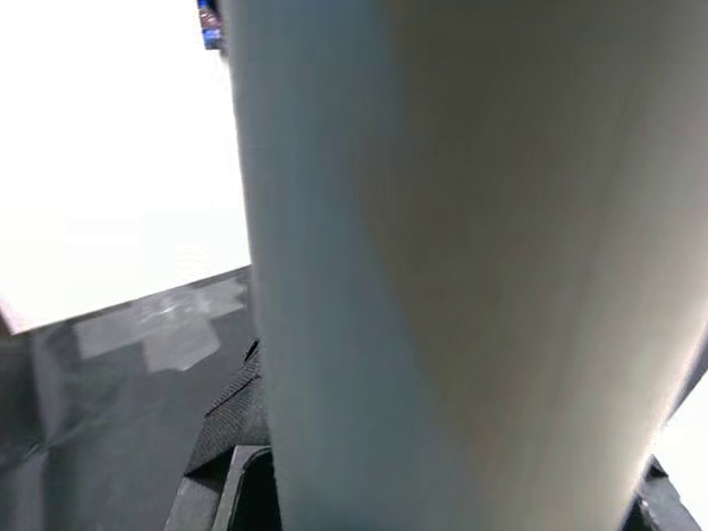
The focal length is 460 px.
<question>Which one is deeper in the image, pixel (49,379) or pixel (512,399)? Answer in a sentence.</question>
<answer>That would be pixel (49,379).</answer>
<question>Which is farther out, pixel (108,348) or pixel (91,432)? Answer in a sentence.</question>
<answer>My answer is pixel (108,348).</answer>
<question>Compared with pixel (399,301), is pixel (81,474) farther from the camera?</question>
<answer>yes</answer>
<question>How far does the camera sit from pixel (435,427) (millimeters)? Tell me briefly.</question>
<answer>Close to 51 millimetres.</answer>
